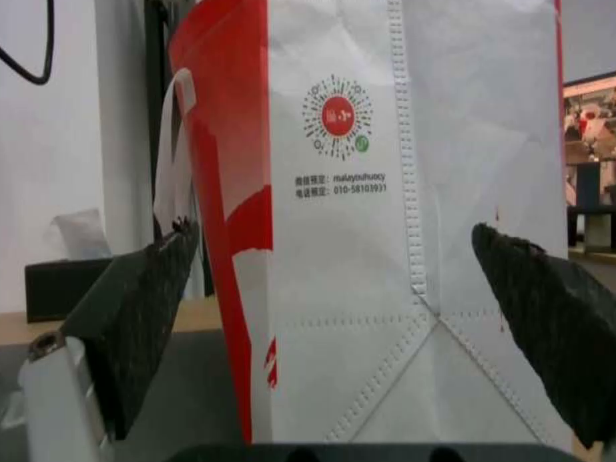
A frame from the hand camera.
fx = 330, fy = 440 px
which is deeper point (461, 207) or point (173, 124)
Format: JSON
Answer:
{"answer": "point (173, 124)"}
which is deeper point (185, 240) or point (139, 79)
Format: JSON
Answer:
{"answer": "point (139, 79)"}
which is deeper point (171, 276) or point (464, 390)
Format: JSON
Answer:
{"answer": "point (464, 390)"}
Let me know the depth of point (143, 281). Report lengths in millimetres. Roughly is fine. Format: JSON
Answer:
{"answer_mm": 86}
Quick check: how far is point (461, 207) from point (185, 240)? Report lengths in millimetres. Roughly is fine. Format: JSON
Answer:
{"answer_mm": 169}
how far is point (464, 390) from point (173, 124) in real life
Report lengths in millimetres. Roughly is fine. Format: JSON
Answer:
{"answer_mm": 262}
